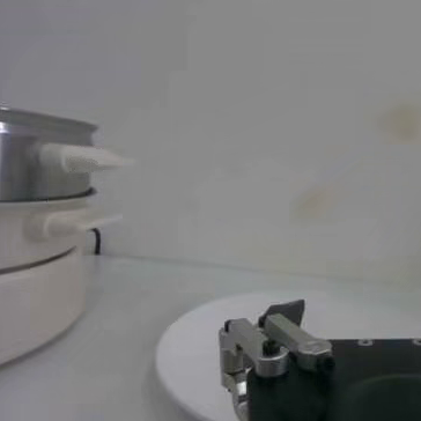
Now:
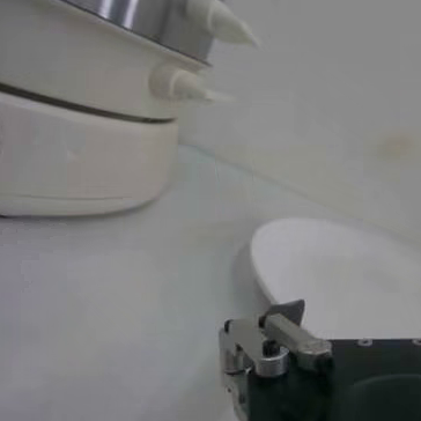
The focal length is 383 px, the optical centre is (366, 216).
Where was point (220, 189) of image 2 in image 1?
[148, 290]
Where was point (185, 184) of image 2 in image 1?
[110, 298]
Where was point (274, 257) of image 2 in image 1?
[189, 346]
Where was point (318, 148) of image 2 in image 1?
[241, 222]
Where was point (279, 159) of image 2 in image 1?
[208, 242]
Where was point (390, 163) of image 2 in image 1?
[311, 215]
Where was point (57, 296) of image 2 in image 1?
out of view
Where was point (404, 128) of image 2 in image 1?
[314, 181]
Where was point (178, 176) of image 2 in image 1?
[104, 292]
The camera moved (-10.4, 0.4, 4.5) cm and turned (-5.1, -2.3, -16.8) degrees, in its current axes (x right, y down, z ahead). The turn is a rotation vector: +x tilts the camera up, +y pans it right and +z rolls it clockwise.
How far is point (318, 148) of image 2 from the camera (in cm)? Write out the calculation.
Match in image 1: (241, 222)
Lens distortion: small
Without the rotation = (241, 222) rotated by (5.1, 2.3, 16.8) degrees = (265, 154)
Shift in x = 265 - 318 = -53 px
Pixels from centre = 265 - 366 = -101 px
Depth = (focal length * move right - pixels from centre * move ahead) / shift = (383 * (-10.4) - (-101) * 4.5) / (-53) = (-3983.2 - (-454.5)) / (-53) = -3528.7 / (-53) = 66.6 cm
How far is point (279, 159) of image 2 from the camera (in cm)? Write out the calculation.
Match in image 1: (208, 242)
Lens distortion: small
Without the rotation = (208, 242) rotated by (5.1, 2.3, 16.8) degrees = (229, 164)
Shift in x = 229 - 279 = -50 px
Pixels from centre = 229 - 366 = -137 px
Depth = (focal length * move right - pixels from centre * move ahead) / shift = (383 * (-10.4) - (-137) * 4.5) / (-50) = (-3983.2 - (-616.5)) / (-50) = -3366.7 / (-50) = 67.3 cm
